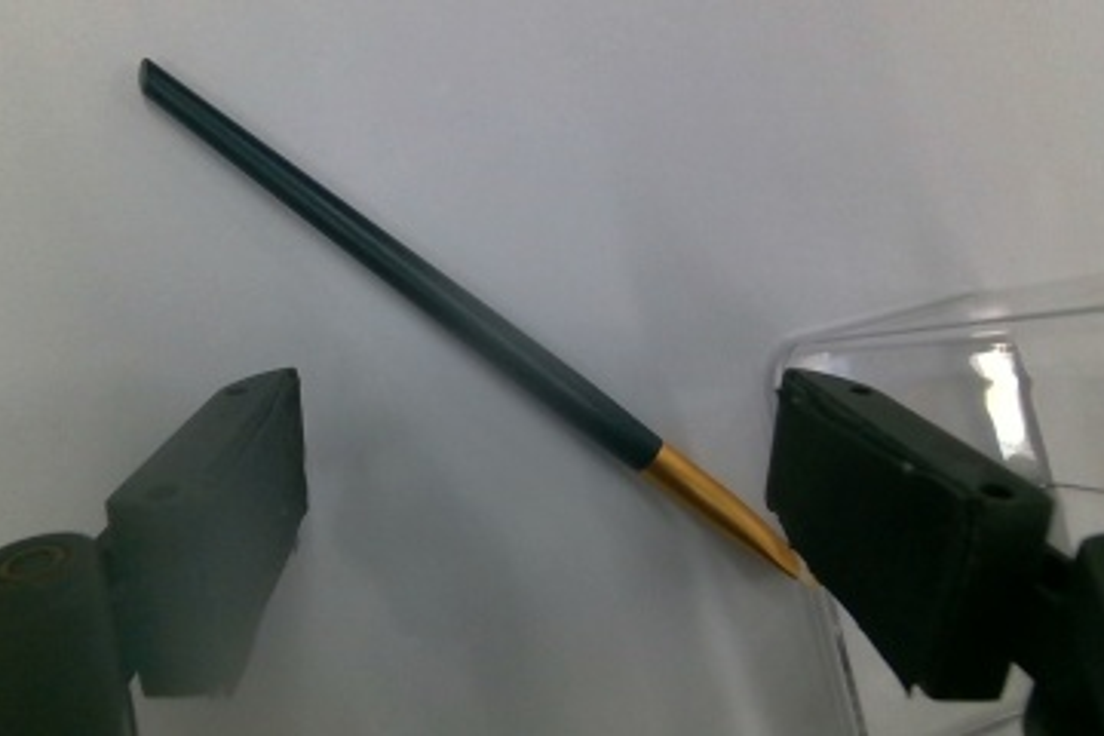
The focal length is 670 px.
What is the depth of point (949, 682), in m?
0.067
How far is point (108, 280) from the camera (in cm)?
10.8
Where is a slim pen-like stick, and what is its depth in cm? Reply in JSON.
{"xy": [553, 381], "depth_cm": 11.5}
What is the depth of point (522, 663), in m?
0.118
